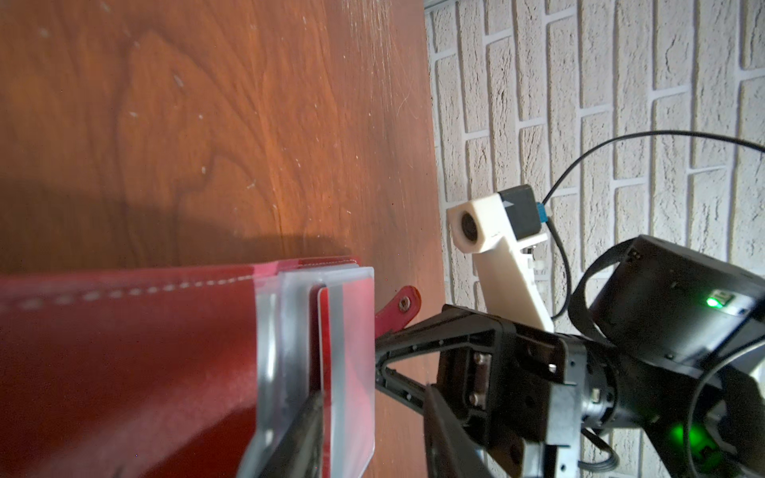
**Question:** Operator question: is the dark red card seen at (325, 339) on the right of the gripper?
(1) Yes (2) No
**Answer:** 2

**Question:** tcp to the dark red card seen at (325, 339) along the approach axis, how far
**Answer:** 1.2 centimetres

